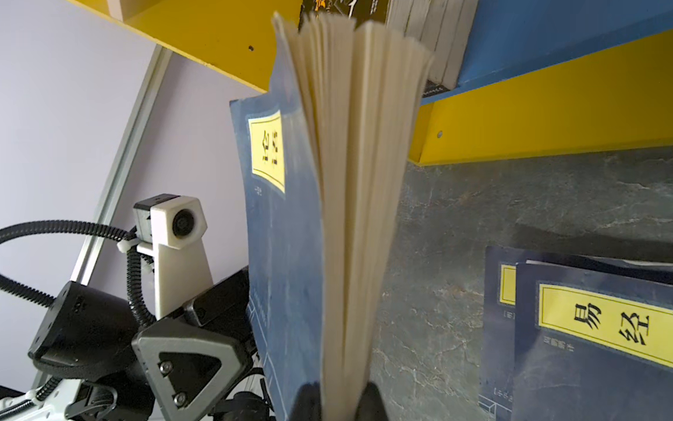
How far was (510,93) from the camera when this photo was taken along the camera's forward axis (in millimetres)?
427

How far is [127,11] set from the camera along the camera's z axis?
37.1cm

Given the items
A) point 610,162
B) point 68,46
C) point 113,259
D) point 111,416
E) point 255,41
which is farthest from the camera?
point 113,259

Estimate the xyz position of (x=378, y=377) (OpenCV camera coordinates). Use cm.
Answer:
(5.3, 19.7, 51.3)

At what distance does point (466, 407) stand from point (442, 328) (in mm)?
75

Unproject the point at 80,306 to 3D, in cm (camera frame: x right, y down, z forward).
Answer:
(-20.3, 7.0, 31.4)

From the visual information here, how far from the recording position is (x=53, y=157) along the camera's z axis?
0.690m

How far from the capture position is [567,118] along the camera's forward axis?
0.357 m

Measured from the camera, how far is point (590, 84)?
1.134 feet

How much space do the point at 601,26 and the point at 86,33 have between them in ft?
2.570

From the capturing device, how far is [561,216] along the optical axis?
352 mm

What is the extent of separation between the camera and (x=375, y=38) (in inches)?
2.79

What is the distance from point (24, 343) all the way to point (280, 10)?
72.2cm

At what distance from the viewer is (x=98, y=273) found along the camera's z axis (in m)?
0.745

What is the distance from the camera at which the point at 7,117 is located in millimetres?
657

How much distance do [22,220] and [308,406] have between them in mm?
815

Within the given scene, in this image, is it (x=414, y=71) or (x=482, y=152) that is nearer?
(x=414, y=71)

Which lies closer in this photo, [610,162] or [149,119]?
[610,162]

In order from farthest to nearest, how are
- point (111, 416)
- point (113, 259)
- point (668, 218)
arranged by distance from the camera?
1. point (113, 259)
2. point (111, 416)
3. point (668, 218)

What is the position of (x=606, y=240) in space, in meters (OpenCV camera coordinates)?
(0.214, 0.021, 0.315)

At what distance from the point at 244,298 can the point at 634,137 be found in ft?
1.066

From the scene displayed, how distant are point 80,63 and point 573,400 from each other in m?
0.828

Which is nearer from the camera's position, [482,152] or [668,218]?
[668,218]
